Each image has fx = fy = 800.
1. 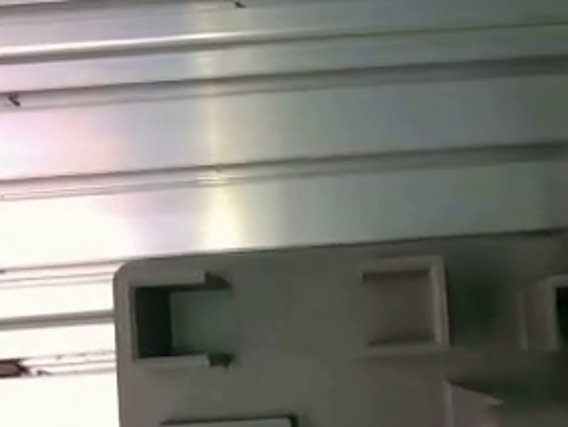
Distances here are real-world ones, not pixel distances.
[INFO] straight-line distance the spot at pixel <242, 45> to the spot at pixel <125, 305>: 13.3 cm.
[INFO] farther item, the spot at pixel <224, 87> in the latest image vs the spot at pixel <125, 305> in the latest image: The spot at pixel <224, 87> in the latest image.
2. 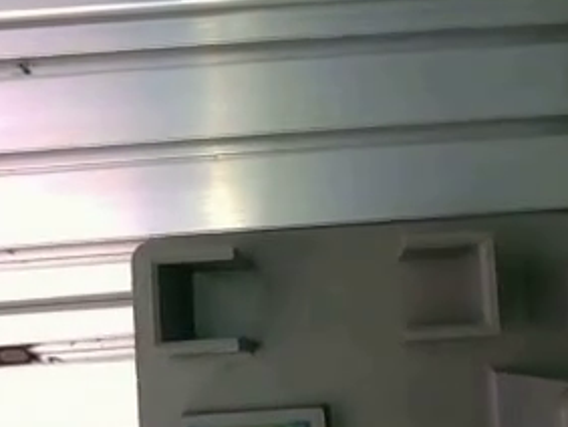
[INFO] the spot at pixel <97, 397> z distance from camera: 33.0 cm.
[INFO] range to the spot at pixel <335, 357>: 31.8 cm.
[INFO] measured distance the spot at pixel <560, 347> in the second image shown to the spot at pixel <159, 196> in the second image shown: 17.6 cm.
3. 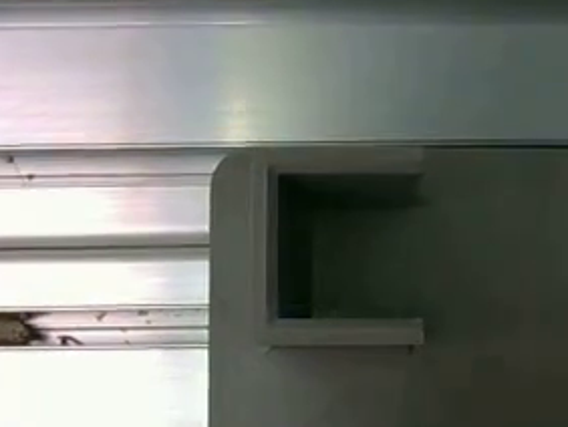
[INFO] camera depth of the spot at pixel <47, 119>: 20.8 cm.
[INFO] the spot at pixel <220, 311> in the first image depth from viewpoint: 35.1 cm.
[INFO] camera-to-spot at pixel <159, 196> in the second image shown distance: 34.0 cm.
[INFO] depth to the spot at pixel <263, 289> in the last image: 15.1 cm.
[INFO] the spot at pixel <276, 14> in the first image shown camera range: 37.5 cm.
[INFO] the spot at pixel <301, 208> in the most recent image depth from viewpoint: 18.0 cm.
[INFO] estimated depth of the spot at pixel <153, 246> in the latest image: 20.3 cm.
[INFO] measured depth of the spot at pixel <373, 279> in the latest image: 18.9 cm.
